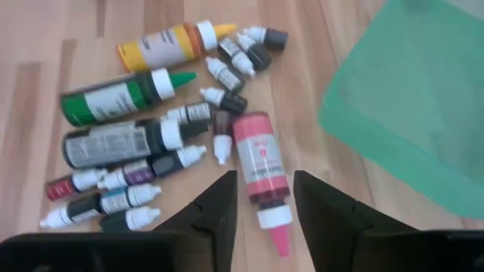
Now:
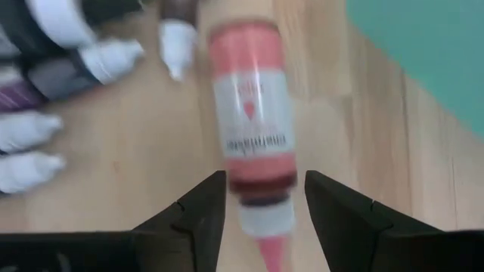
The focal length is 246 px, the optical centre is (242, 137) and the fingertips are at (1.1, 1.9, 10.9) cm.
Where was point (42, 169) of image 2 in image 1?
[149, 216]
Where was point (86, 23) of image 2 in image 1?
[181, 138]
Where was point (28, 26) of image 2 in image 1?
[157, 141]
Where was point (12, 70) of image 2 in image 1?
[145, 162]
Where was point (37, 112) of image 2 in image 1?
[150, 184]
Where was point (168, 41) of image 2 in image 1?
[217, 145]
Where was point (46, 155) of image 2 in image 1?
[150, 208]
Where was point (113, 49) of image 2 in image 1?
[192, 150]
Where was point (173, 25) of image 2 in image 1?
[220, 136]
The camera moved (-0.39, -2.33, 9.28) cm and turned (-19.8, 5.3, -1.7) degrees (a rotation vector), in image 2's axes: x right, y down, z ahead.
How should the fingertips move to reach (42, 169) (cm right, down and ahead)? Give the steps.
Match in image 1: (149, 216)
Lens distortion: small
Without the rotation = (149, 216) rotated by (19.8, -5.3, 1.7) degrees = (126, 127)
Disparity in x = 126 - 42 = 84 px
Pixels from centre = 126 - 242 = -116 px
Depth = (focal length × move right - pixels from centre × move ahead) / disparity = (246 × (-0.39) - (-116) × 9.28) / 84 = (-95.94 - (-1076.48)) / 84 = 980.54 / 84 = 11.7 cm
Right of the camera = (x - centre x) × depth / focal length = (42 - 242) × 11.7 / 246 = -9.5 cm
Down from the camera = (y - centre y) × depth / focal length = (169 - 137) × 11.7 / 246 = 1.5 cm
Offset = (right, down, depth) - fingertips = (-9.5, 1.5, 11.7) - (1.1, 1.9, 10.9) = (-10.6, -0.4, 0.8) cm
Between the fingers? no
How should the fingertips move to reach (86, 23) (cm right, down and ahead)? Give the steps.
Match in image 1: (181, 138)
Lens distortion: small
Without the rotation = (181, 138) rotated by (19.8, -5.3, 1.7) degrees = (153, 46)
Disparity in x = 153 - 86 = 67 px
Pixels from centre = 153 - 242 = -89 px
Depth = (focal length × move right - pixels from centre × move ahead) / disparity = (246 × (-0.39) - (-89) × 9.28) / 67 = (-95.94 - (-825.92)) / 67 = 729.98 / 67 = 10.9 cm
Right of the camera = (x - centre x) × depth / focal length = (86 - 242) × 10.9 / 246 = -6.9 cm
Down from the camera = (y - centre y) × depth / focal length = (23 - 137) × 10.9 / 246 = -5.1 cm
Offset = (right, down, depth) - fingertips = (-6.9, -5.1, 10.9) - (1.1, 1.9, 10.9) = (-8.0, -7.0, 0.0) cm
Between the fingers? no
